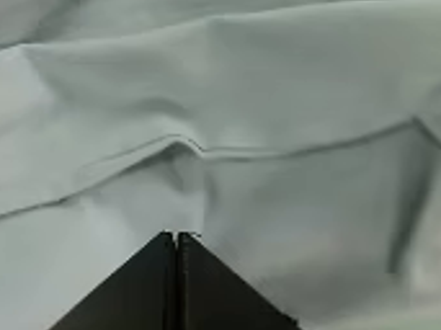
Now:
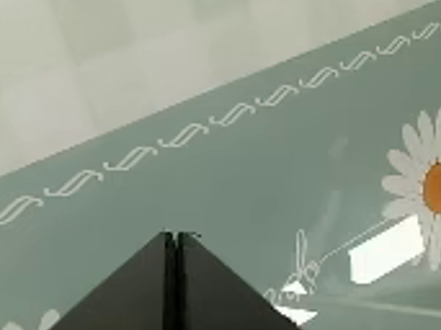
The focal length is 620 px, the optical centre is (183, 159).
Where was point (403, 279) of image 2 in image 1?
out of view
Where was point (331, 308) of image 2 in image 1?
out of view
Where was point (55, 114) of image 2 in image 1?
out of view
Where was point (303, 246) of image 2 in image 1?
out of view
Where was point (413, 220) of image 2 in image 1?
out of view
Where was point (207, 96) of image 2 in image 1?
out of view
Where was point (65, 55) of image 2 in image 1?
out of view
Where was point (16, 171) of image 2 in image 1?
out of view
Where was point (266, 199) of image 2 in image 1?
out of view
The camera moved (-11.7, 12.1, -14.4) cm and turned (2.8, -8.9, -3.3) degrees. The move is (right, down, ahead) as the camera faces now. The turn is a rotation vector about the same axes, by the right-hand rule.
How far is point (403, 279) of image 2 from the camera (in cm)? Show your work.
Match in image 1: out of view, so can't triangulate
Depth by eye ≈ 44.3 cm
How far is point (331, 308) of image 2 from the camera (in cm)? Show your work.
Match in image 1: out of view, so can't triangulate
Depth by eye ≈ 41.3 cm
